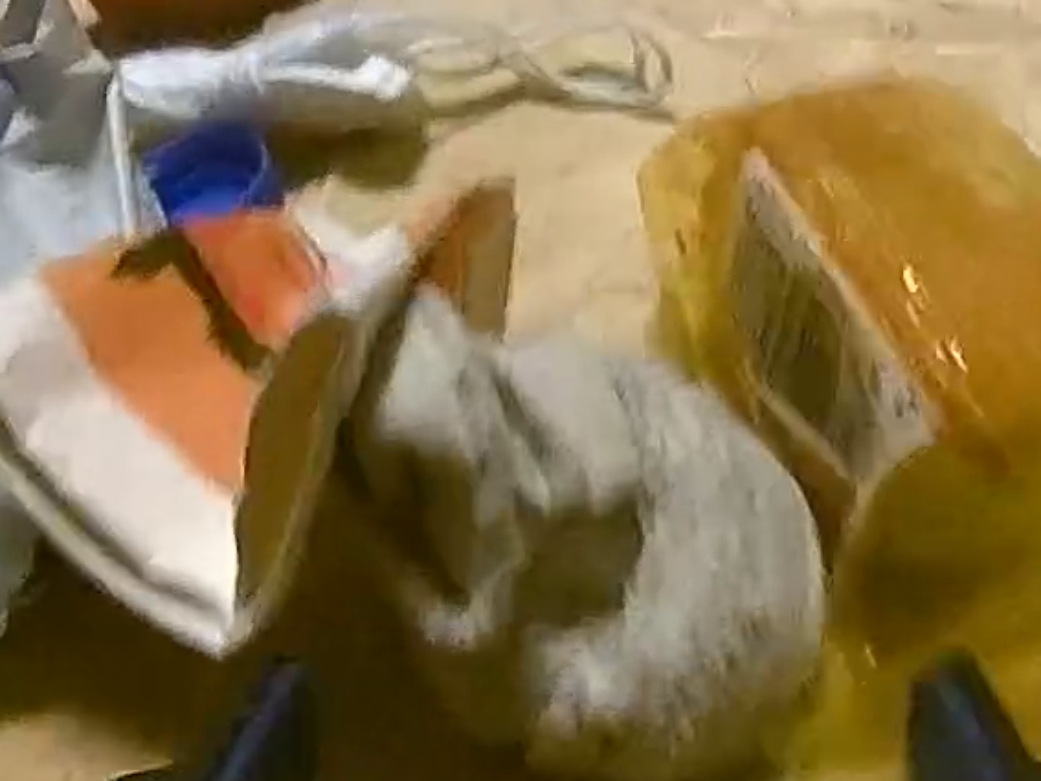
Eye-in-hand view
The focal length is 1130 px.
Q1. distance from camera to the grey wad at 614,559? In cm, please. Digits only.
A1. 11.9

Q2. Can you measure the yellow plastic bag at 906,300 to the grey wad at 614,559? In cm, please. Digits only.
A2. 4.2

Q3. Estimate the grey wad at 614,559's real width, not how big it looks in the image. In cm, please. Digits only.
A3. 5.7

